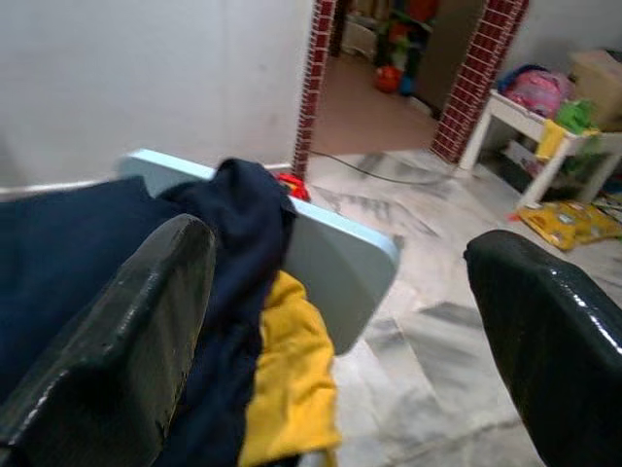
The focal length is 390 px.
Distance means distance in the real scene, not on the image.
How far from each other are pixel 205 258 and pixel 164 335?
0.092ft

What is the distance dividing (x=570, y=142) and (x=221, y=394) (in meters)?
1.694

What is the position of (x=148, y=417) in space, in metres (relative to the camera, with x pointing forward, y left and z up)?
(0.066, 0.028, -0.032)

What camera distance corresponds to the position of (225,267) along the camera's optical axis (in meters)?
0.323

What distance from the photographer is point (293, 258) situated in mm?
467

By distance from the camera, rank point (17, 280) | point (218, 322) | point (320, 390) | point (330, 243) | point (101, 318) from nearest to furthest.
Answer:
point (101, 318), point (17, 280), point (218, 322), point (320, 390), point (330, 243)

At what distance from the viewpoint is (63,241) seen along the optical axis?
10.40 inches

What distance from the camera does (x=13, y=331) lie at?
215 mm

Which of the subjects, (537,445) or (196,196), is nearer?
(537,445)

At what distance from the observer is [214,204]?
34.5cm

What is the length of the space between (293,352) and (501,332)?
0.295m

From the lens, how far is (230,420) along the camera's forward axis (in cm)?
28.9

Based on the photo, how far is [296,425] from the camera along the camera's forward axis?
0.313 meters

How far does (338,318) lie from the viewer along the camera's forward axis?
1.579ft

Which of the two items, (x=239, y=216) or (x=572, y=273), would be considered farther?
(x=239, y=216)

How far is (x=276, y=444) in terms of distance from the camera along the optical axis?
30.5 centimetres

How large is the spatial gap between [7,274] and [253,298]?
16.6 centimetres

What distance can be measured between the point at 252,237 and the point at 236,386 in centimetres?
12.0

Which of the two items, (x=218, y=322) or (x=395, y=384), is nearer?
(x=218, y=322)

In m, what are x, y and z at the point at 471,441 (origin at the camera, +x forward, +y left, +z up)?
(0.927, -0.386, -0.504)

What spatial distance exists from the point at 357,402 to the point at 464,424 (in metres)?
0.269

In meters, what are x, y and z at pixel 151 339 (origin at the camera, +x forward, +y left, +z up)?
(0.064, 0.026, -0.018)

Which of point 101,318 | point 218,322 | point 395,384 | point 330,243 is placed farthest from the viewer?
point 395,384
